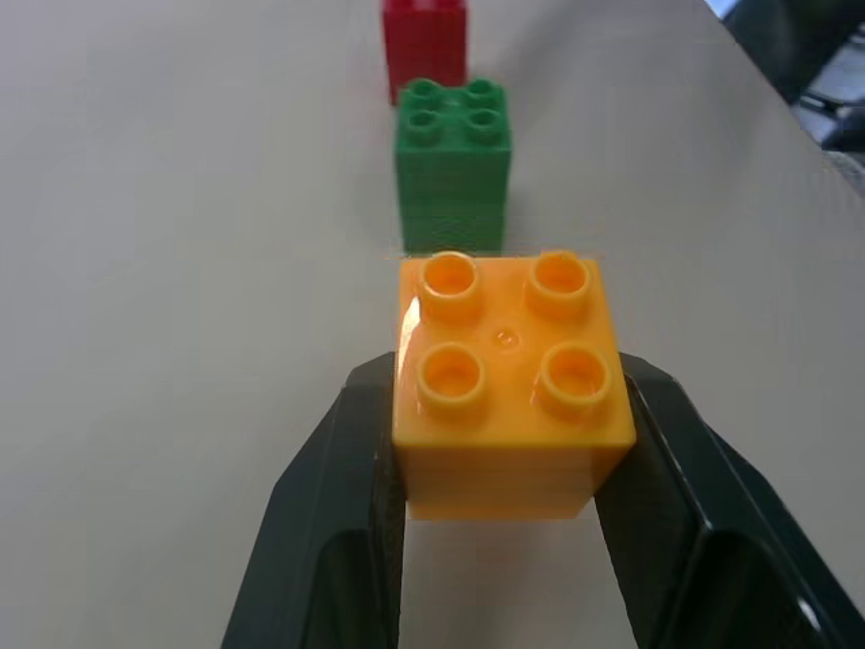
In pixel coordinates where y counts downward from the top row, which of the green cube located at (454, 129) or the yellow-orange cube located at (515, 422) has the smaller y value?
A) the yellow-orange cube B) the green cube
B
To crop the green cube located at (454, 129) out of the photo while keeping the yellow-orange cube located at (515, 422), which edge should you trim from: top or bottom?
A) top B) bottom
A
